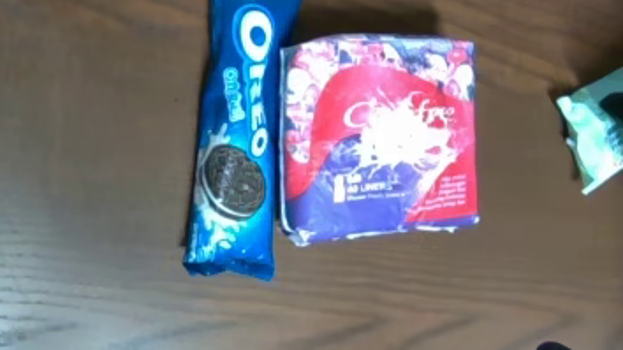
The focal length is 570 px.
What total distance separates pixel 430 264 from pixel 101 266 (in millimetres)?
243

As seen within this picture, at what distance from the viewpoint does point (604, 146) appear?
0.482 meters

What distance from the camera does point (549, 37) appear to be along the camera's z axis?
47.4cm

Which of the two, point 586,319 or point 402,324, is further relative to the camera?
point 586,319

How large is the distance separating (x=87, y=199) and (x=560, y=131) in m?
0.374

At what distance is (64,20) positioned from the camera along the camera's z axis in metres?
0.315

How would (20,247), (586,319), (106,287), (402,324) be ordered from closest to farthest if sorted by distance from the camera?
(20,247)
(106,287)
(402,324)
(586,319)

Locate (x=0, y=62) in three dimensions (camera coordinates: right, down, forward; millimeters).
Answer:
(-175, -63, 303)

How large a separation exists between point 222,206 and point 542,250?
290 millimetres

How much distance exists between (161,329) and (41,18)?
20.4 cm

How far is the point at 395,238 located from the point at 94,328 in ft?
0.720

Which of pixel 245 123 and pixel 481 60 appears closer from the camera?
pixel 245 123

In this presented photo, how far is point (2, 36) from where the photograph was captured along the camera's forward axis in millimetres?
302

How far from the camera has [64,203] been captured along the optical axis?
326mm

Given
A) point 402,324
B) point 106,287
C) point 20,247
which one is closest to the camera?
point 20,247

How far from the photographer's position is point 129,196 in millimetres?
342

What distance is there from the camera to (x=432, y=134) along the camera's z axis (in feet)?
1.163

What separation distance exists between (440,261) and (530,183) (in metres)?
0.102

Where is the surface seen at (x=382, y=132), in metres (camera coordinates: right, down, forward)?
(0.041, -0.025, 0.344)

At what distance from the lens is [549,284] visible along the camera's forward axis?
0.502 metres

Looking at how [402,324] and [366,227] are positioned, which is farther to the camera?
[402,324]

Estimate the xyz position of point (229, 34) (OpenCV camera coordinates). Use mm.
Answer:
(-48, -82, 330)

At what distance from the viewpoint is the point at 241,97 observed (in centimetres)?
33.4
